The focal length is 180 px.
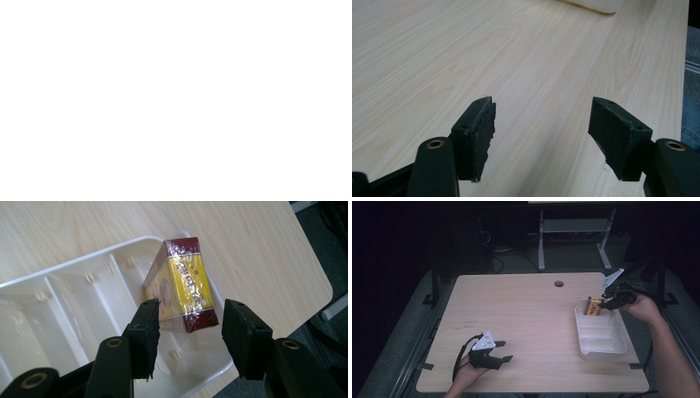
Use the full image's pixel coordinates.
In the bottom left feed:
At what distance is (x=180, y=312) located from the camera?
11.1 cm

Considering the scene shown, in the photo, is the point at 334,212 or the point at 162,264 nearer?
the point at 162,264

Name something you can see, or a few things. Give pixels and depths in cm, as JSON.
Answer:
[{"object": "box", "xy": [185, 278], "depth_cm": 11.1}, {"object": "tray", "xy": [24, 324], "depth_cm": 18.5}]

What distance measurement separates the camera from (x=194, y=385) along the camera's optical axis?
14.2cm

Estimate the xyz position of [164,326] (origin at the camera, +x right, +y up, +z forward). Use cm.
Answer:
(-0.8, -2.4, 15.7)

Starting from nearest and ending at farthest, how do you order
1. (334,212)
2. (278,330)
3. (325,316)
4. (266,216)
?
(278,330) → (266,216) → (325,316) → (334,212)

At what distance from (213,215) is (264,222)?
0.10 meters

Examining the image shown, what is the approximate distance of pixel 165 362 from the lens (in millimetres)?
217

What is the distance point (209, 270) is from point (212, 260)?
1.7 cm

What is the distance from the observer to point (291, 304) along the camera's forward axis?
288 millimetres

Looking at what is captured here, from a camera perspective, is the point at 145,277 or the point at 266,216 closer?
the point at 145,277

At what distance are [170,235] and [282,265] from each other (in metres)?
0.19

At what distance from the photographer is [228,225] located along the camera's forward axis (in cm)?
27.5

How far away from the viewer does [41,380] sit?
2.02 inches

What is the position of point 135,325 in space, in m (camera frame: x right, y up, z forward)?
(-0.016, -0.011, 0.074)

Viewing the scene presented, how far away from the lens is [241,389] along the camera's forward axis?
895 mm

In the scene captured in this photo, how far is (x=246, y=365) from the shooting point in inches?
2.89

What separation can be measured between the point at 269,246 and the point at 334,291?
1252 millimetres
